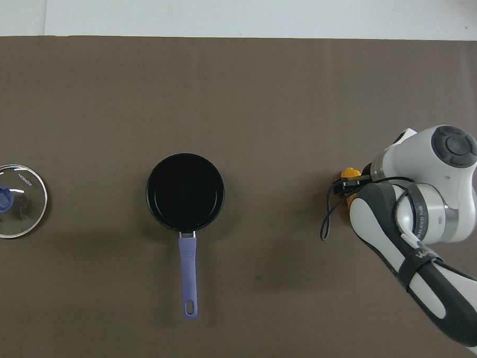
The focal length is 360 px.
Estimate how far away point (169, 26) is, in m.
0.94
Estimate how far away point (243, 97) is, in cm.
91.3
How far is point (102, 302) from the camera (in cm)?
83.7
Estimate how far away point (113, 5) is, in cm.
94.2
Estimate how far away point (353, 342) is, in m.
0.83
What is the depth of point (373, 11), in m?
0.95
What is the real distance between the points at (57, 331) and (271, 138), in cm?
67.7
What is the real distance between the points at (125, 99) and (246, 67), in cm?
31.7
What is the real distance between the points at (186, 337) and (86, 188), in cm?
42.0
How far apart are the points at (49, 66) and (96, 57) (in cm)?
12.1
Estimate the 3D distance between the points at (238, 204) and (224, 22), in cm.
47.5
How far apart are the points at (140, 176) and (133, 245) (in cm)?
16.6
